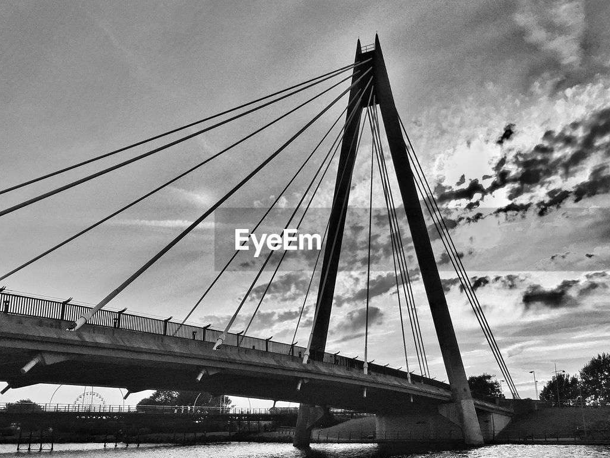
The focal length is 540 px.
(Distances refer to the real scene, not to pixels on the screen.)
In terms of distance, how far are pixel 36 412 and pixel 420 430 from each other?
5493 cm

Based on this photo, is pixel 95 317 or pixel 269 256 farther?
pixel 269 256

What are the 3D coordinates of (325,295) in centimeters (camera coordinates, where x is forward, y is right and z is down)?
(5194, 203, 633)

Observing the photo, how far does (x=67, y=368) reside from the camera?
1140 inches

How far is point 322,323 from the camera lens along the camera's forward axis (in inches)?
2042

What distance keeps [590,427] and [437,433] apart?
2257 cm

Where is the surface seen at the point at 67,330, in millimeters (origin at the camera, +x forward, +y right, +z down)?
(24208, -10366, 4462)

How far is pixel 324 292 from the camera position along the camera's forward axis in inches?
2044

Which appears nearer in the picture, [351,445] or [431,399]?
[431,399]

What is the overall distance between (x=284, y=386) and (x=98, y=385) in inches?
561

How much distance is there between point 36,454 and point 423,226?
53010 millimetres

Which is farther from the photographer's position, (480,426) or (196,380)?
(480,426)

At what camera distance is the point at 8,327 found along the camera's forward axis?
873 inches

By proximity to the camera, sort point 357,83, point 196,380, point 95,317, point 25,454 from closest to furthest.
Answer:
point 95,317 → point 196,380 → point 357,83 → point 25,454

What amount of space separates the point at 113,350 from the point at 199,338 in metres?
7.06

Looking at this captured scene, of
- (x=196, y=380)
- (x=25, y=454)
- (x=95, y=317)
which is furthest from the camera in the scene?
(x=25, y=454)

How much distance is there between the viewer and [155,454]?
63.7m

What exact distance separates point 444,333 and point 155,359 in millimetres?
34391

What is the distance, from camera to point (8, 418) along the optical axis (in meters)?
79.2

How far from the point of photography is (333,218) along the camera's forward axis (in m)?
51.0

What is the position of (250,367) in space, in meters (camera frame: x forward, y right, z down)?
(34.31, -3.40, 8.72)

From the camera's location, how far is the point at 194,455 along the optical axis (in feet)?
196

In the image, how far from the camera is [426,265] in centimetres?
5361
